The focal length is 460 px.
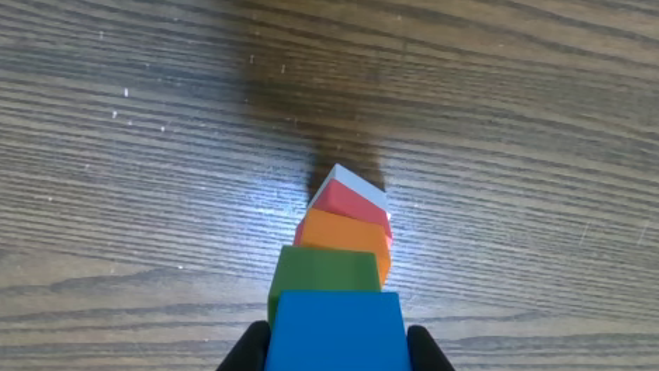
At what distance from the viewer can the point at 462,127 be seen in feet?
0.63

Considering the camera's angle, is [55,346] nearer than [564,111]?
No

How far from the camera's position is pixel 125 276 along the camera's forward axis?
0.712 feet

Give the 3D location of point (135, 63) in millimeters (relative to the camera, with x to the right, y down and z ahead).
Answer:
(-78, -49, 188)

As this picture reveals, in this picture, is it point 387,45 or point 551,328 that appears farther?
point 551,328

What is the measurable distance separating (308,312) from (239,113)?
12.3 cm

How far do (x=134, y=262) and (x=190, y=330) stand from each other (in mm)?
44

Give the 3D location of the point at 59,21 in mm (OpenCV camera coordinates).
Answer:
(-106, -65, 185)

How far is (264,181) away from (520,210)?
11.4 cm

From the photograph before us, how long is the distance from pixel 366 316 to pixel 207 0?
14.5 cm

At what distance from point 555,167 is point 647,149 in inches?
1.51

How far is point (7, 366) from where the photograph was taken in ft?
0.77

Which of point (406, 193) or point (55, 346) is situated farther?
point (55, 346)

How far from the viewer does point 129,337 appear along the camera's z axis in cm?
22.8

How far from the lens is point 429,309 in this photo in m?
0.22

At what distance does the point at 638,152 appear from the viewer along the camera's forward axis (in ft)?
0.63

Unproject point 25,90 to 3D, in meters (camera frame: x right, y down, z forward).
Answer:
(-0.126, -0.039, 0.193)

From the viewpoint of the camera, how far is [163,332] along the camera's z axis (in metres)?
0.23

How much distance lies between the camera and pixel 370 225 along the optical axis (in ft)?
0.49

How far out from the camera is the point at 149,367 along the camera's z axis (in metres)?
0.23

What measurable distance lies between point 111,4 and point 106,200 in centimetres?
8.2
